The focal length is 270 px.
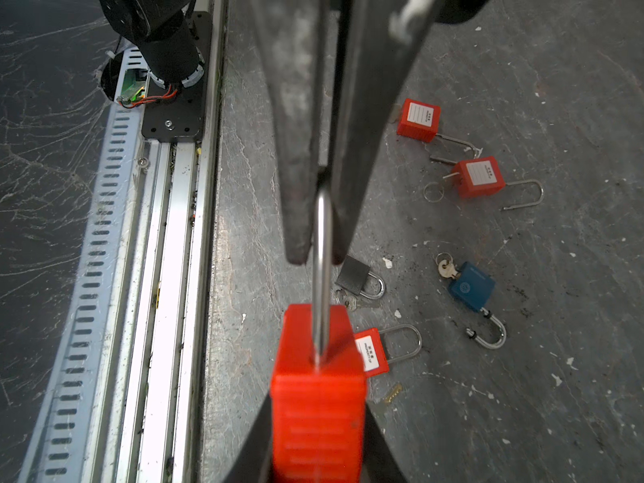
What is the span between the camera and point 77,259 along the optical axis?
282mm

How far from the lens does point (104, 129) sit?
32.8 cm

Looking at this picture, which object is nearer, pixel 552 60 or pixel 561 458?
pixel 561 458

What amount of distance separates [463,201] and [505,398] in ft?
0.655

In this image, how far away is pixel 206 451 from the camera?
0.245 metres

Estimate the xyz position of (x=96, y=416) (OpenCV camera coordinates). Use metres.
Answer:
(-0.206, 0.151, 0.243)

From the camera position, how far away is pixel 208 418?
252 mm

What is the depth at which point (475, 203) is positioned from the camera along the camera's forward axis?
1.091ft

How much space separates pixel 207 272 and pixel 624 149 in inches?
21.44

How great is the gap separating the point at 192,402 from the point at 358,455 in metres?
0.255

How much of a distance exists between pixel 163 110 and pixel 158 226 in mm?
142

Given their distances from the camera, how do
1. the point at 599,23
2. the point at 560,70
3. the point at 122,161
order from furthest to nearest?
the point at 599,23, the point at 560,70, the point at 122,161

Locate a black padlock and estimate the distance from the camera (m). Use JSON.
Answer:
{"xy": [353, 274], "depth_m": 0.286}

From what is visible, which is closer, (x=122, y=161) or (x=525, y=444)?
(x=525, y=444)

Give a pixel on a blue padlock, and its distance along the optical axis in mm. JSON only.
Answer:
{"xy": [469, 286], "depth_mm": 288}

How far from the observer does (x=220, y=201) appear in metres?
0.314

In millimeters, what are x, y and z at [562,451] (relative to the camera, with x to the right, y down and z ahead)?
(227, 186, 263)

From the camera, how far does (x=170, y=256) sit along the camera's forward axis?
29.2cm

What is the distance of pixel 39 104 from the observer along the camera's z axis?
13.10 inches
